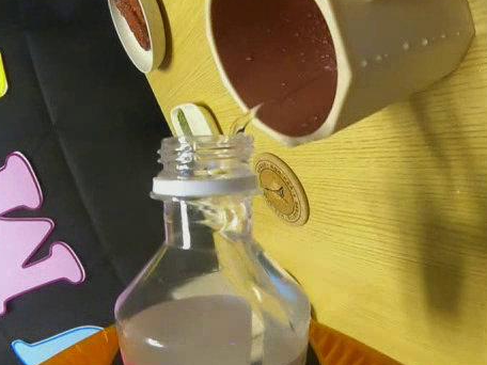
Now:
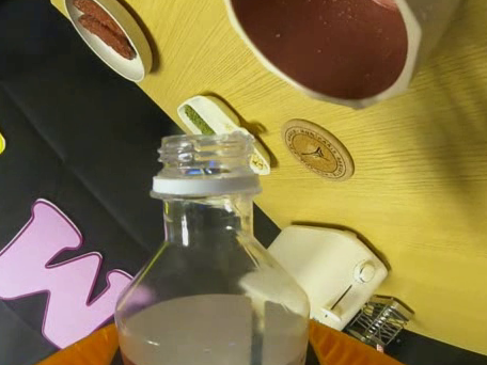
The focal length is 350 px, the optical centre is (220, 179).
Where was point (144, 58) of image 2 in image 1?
[157, 52]
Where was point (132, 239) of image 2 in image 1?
[88, 218]
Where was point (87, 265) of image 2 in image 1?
[37, 228]
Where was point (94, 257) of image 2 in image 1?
[46, 224]
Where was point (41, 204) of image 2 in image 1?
[16, 157]
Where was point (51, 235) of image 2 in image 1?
[14, 189]
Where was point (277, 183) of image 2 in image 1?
hidden
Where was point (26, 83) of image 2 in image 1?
[48, 42]
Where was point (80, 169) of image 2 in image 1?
[64, 137]
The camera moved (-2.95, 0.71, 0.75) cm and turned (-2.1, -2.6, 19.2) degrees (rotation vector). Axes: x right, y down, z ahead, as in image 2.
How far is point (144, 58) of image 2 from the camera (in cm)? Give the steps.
Match in image 1: (157, 52)
Lens distortion: too large to triangulate
Depth by eye: about 48.7 cm
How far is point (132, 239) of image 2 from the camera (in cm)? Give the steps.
Match in image 1: (88, 218)
Lens distortion: too large to triangulate
Depth by eye: about 72.8 cm
